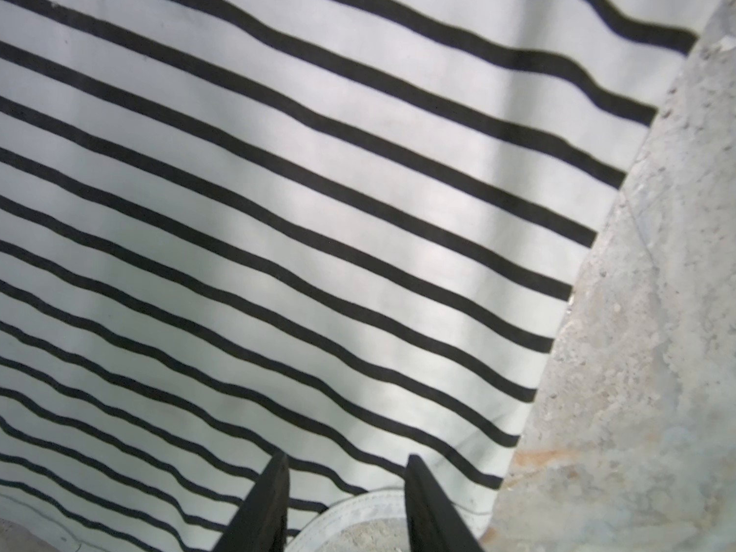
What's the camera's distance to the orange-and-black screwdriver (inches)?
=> not visible
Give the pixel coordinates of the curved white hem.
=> (x=360, y=505)
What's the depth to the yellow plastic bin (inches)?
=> no yellow plastic bin in view
